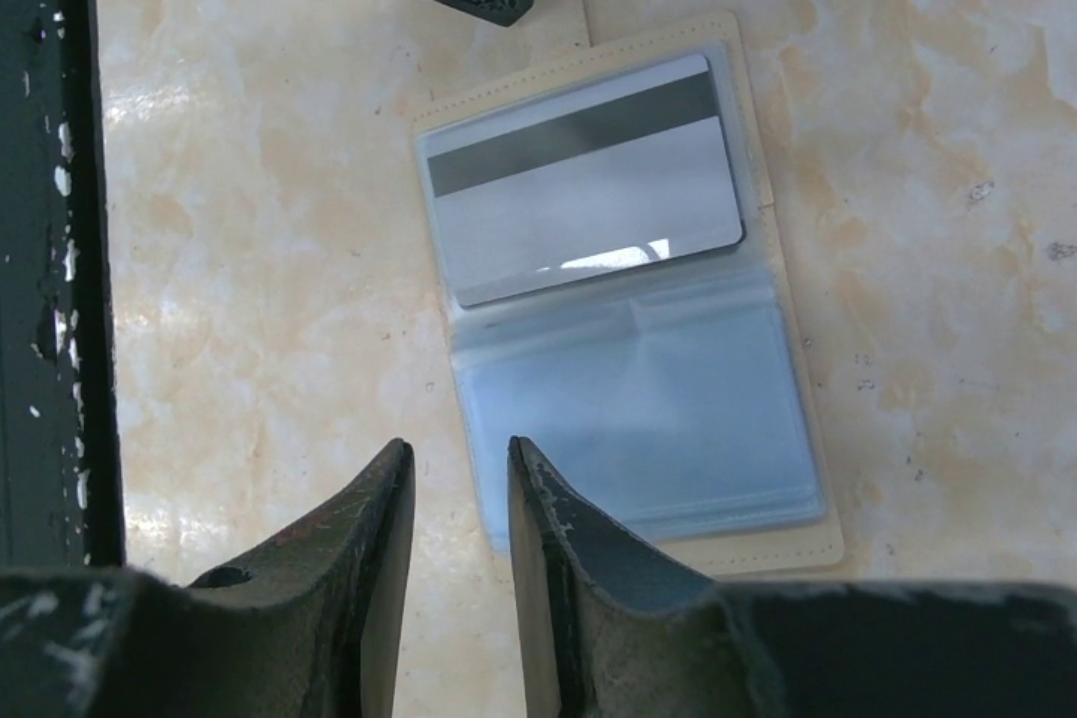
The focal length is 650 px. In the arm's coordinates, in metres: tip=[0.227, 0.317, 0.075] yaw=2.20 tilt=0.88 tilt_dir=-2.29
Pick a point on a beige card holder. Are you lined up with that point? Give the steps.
Beige card holder: at (805, 545)
Going straight down, the gripper lands at: (514, 423)
Error right in the picture ≈ 0.087 m
Error up in the picture ≈ -0.032 m
Picture right, in the arm's axes = (cos(yaw), sin(yaw)) = (cos(2.20), sin(2.20)) = (-0.589, 0.808)
Picture up, in the arm's axes = (-sin(yaw), cos(yaw)) = (-0.808, -0.589)
Move = error right · picture right + error up · picture up = 0.087 · (-0.589, 0.808) + (-0.032) · (-0.808, -0.589) = (-0.025, 0.089) m
Goal = tip + move = (0.227, 0.317) + (-0.025, 0.089) = (0.202, 0.406) m
Distance to move = √((-0.025)² + 0.089²) = 0.092 m
Lined up (within 0.02 m)? 0.092 ≥ 0.02, so no
